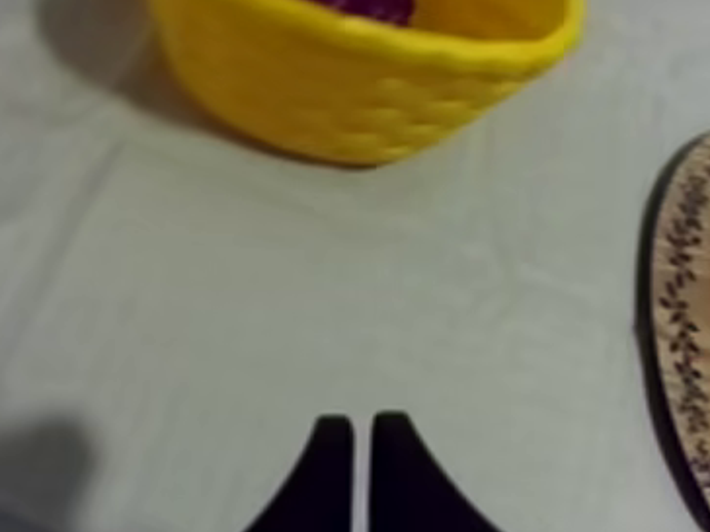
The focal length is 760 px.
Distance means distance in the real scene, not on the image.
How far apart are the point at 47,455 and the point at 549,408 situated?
0.730 ft

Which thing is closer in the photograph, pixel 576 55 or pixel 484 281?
pixel 484 281

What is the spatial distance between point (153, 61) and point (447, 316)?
192 millimetres

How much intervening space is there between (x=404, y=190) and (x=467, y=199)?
33 mm

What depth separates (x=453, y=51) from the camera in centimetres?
26.0

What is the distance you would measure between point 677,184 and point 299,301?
0.23 m

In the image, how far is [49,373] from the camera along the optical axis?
28.7 cm

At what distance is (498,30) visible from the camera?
0.35 metres

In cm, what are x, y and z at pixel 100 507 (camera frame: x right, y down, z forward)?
(-9.9, 9.4, 27.1)

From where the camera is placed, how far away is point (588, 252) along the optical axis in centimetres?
38.5

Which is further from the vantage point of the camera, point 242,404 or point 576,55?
point 576,55

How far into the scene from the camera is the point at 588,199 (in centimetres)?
39.9

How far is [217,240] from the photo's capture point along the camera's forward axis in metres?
0.33

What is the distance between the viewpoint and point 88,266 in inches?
12.20

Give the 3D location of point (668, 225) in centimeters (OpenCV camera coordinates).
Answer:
(17.5, -2.3, 39.7)

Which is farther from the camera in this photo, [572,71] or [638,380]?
[572,71]

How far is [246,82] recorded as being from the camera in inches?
11.89
